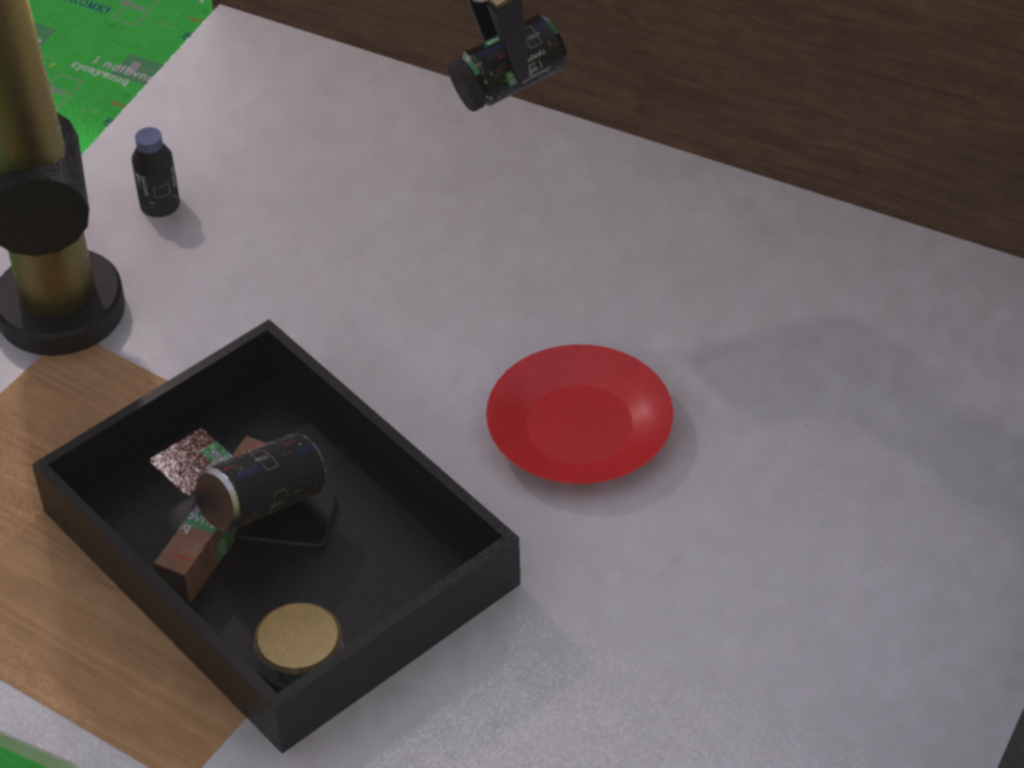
Please verify whether the lens is less than 3 metres from the plate seen at x=579, y=414.
Answer:
yes
distance from camera to the can seen at x=260, y=482 (m)? No need to be exact.
Answer:
2.4 metres
Say which is nearer to the lens: pixel x=437, y=67 or the card seen at x=189, y=459.
Answer:
the card seen at x=189, y=459
